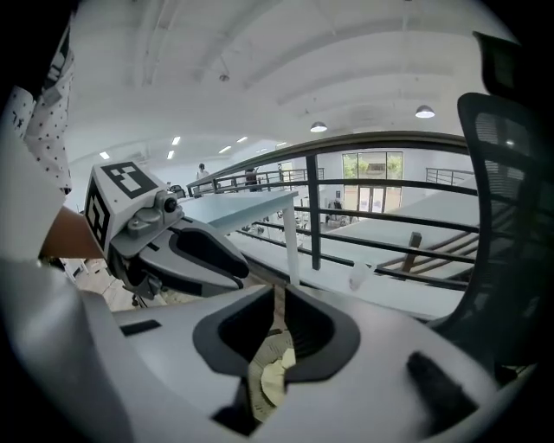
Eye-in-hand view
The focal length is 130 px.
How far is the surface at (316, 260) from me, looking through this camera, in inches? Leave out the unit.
39.3
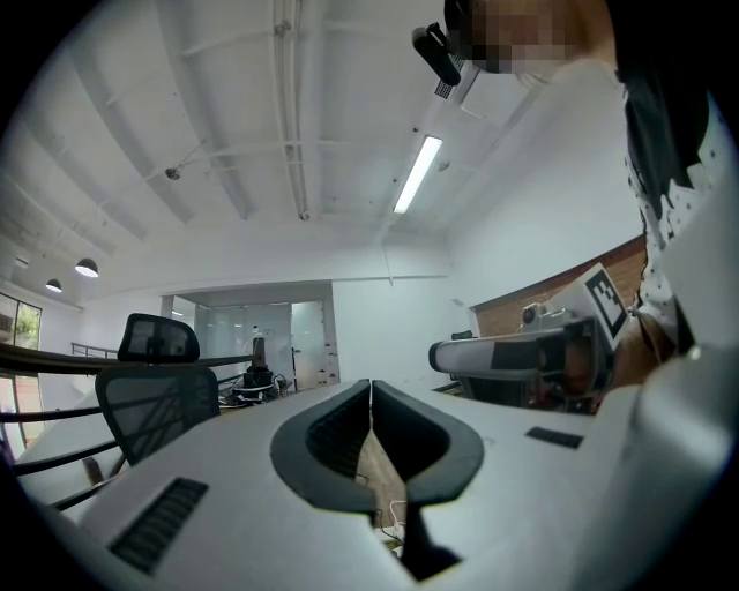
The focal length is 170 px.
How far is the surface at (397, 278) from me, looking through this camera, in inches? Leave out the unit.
123.6
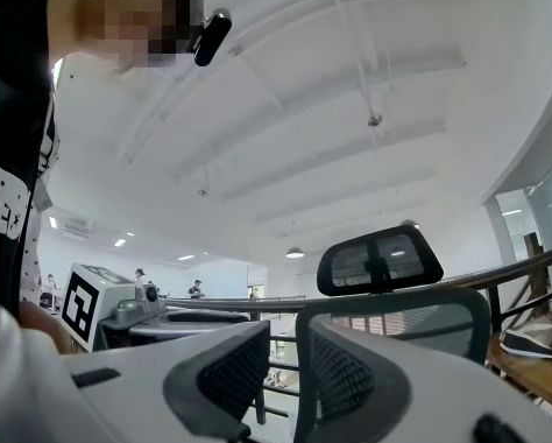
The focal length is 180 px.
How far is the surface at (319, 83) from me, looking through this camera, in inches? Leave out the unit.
84.1
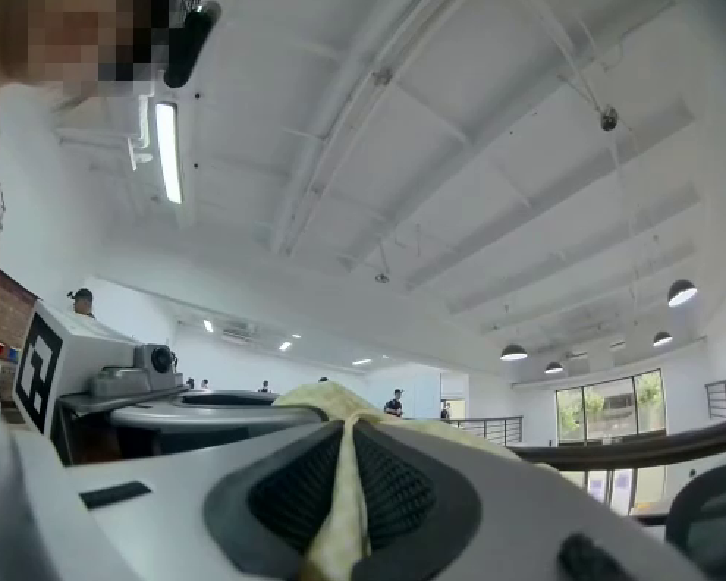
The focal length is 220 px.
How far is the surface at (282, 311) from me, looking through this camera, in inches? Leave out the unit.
134.2
